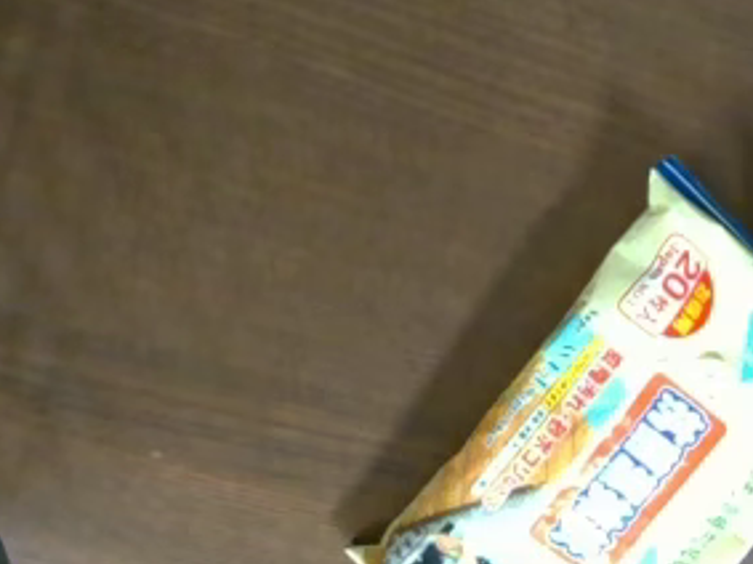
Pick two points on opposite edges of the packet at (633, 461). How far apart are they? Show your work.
Actual size ≈ 11.8 cm
Edge pixels: (523, 369), (744, 553)
Size in the image = √((744 - 523)² + (553 - 369)²) = 288 px
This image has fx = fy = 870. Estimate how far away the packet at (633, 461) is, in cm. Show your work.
Depth = focal length · actual size / size in the image = 870 · 11.8 / 288 = 35.6 cm
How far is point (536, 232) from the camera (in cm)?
37.9
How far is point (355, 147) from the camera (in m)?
0.371
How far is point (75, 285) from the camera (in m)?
0.362
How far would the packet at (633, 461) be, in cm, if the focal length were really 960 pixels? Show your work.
Depth = focal length · actual size / size in the image = 960 · 11.8 / 288 = 39.3 cm
